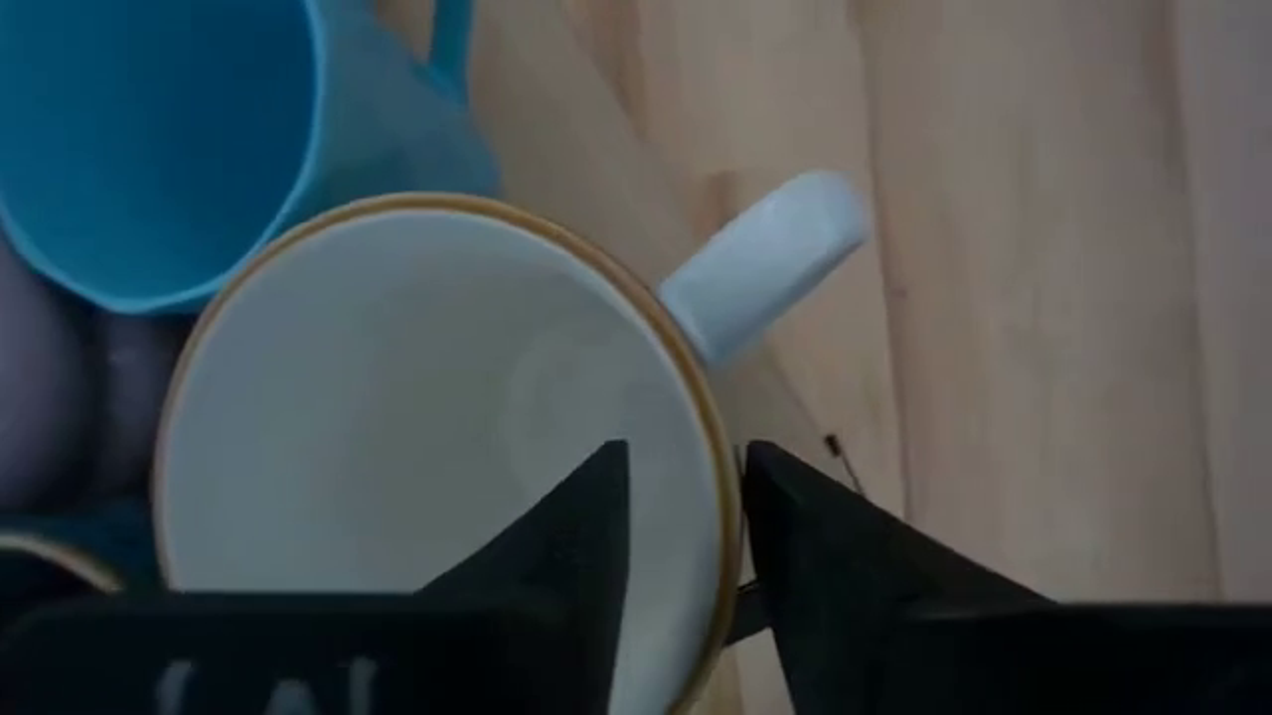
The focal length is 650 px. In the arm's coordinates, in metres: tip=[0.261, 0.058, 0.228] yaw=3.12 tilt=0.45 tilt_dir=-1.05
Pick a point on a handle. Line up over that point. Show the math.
Handle: pixel (776, 269)
Going straight down, the gripper lands at: (773, 415)
Error right in the image ~ 0.013 m
Error up in the image ~ 0.032 m
Image right, in the arm's axes = (cos(yaw), sin(yaw)) = (cos(3.12), sin(3.12)) = (-1.000, 0.022)
Image up, in the arm's axes = (-sin(yaw), cos(yaw)) = (-0.022, -1.000)
Move = error right * image right + error up * image up = 0.013 * (-1.000, 0.022) + 0.032 * (-0.022, -1.000) = (-0.014, -0.032) m
Goal = tip + move = (0.261, 0.058) + (-0.014, -0.032) = (0.247, 0.026) m
Length of the move = sqrt((-0.014)**2 + (-0.032)**2) = 0.035 m
Lined up before moving (within 0.02 m)? 0.035 >= 0.02, so no
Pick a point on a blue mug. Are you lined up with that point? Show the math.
Blue mug: pixel (209, 118)
Going straight down, the gripper lands at: (773, 415)
Error right in the image ~ -0.135 m
Error up in the image ~ 0.087 m
Image right, in the arm's axes = (cos(yaw), sin(yaw)) = (cos(3.12), sin(3.12)) = (-1.000, 0.022)
Image up, in the arm's axes = (-sin(yaw), cos(yaw)) = (-0.022, -1.000)
Move = error right * image right + error up * image up = -0.135 * (-1.000, 0.022) + 0.087 * (-0.022, -1.000) = (0.133, -0.090) m
Goal = tip + move = (0.261, 0.058) + (0.133, -0.090) = (0.394, -0.032) m
Length of the move = sqrt(0.133**2 + (-0.090)**2) = 0.161 m
Lined up (within 0.02 m)? 0.161 >= 0.02, so no
